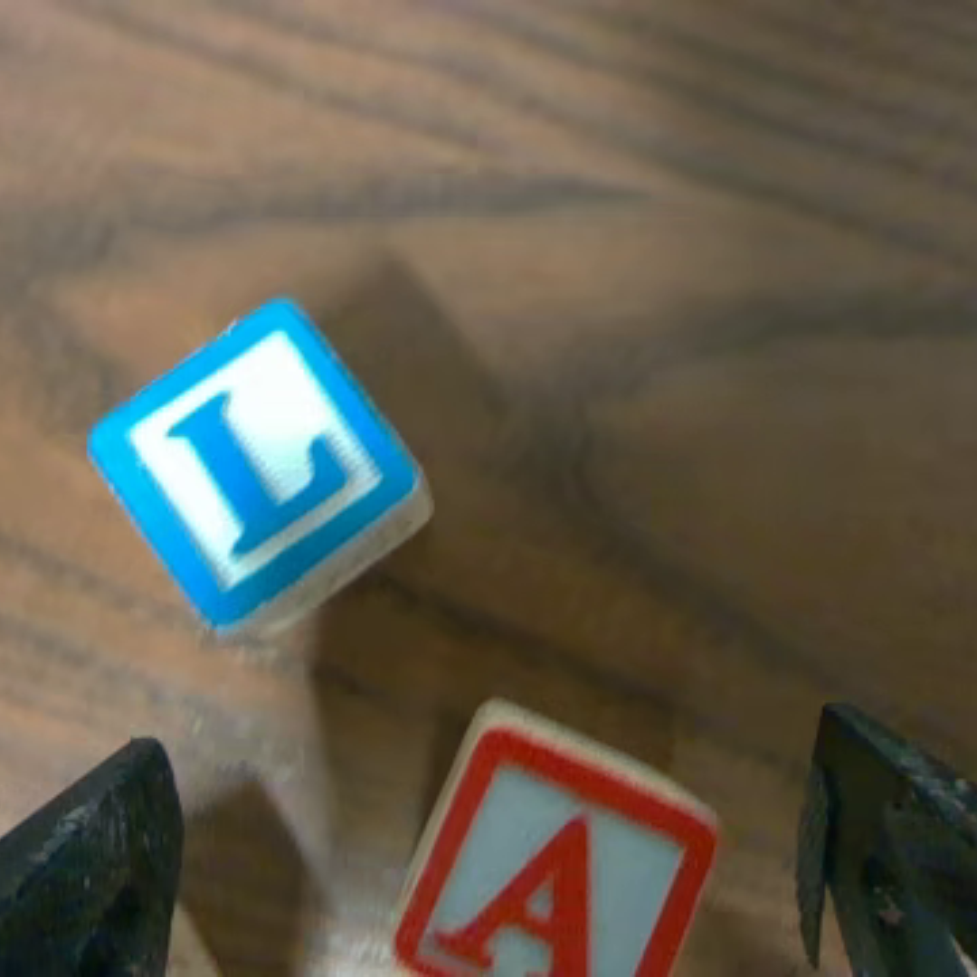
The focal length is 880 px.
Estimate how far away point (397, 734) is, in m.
0.13
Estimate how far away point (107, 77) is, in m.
0.15
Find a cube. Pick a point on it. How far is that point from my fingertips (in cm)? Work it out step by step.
Where the fingertips would meet: at (467, 807), depth: about 9.5 cm
Cube: at (565, 853), depth: about 9.6 cm
Ahead = object depth - fingertip depth = 9.6 - 9.5 = 0.1 cm
Right of the fingertips: about 1.1 cm
Down from the fingertips: about 0.5 cm
Distance = sqrt(ahead^2 + right^2 + down^2) = sqrt(0.1^2 + 1.1^2 + 0.5^2) = 1.2 cm
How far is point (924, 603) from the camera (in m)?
0.13
